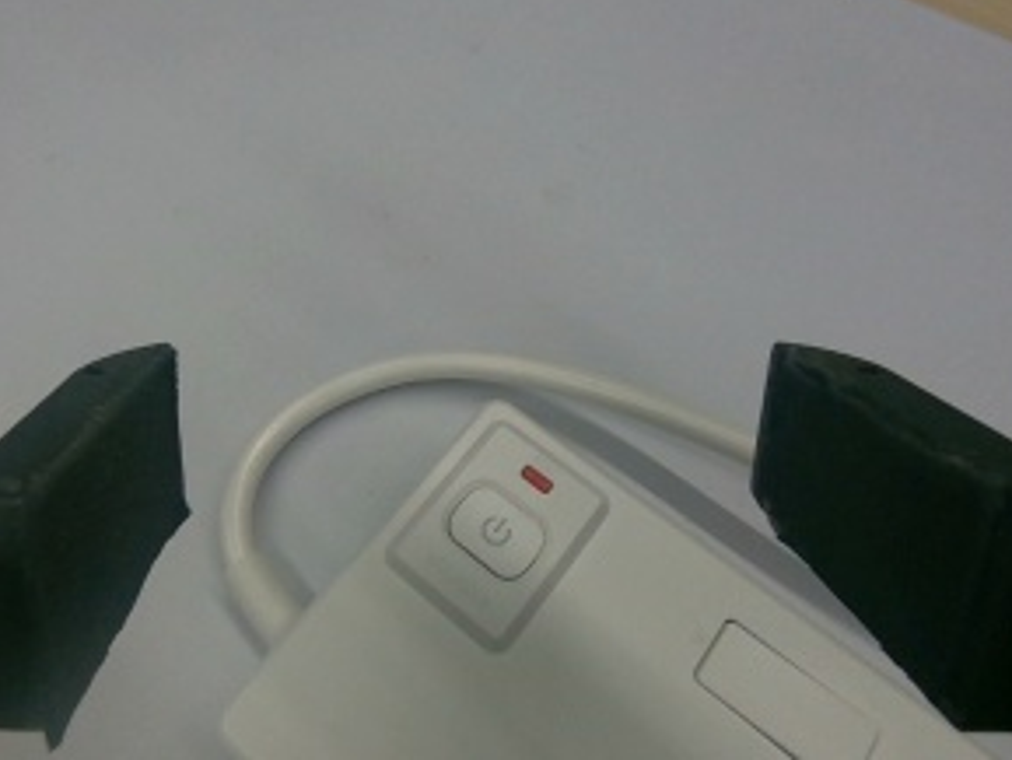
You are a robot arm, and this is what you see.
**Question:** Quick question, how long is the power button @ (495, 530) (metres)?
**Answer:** 0.018 m.

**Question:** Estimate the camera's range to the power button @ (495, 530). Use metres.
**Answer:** 0.147 m.

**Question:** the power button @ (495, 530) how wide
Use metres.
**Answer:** 0.012 m.

